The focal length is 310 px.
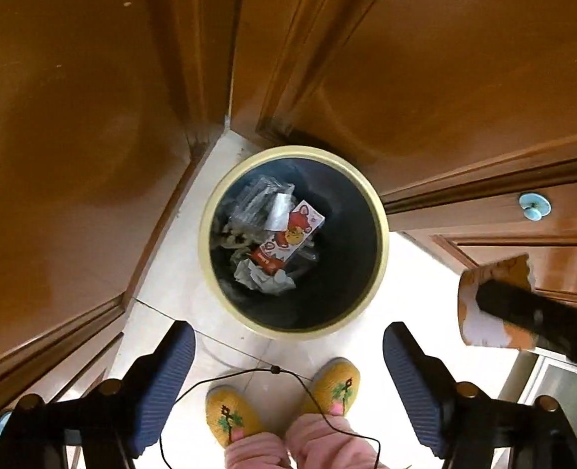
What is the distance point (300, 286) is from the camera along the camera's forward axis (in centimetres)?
53.7

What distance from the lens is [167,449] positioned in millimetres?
527

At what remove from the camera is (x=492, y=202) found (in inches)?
11.09

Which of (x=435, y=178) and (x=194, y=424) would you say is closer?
(x=435, y=178)

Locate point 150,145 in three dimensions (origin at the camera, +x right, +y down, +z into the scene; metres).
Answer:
(-0.123, -0.080, 0.249)

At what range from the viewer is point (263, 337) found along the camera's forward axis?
23.00 inches

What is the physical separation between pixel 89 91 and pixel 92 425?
145 mm

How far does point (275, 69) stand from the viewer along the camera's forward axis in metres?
0.29

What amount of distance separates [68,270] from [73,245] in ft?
0.07

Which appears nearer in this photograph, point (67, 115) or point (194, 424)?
point (67, 115)

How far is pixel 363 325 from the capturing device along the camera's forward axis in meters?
0.63

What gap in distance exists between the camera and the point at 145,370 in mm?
79

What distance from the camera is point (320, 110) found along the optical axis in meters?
0.34

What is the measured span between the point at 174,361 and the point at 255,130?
0.45 meters

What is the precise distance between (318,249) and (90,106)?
0.46m

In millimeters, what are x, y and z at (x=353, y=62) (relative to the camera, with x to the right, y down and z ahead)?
(56, -148, 232)

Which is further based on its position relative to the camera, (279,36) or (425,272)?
(425,272)

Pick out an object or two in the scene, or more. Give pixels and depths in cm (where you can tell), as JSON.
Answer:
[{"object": "round bin", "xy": [294, 151], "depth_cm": 37.0}, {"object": "cup", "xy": [484, 331]}, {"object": "black cable", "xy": [276, 370]}]
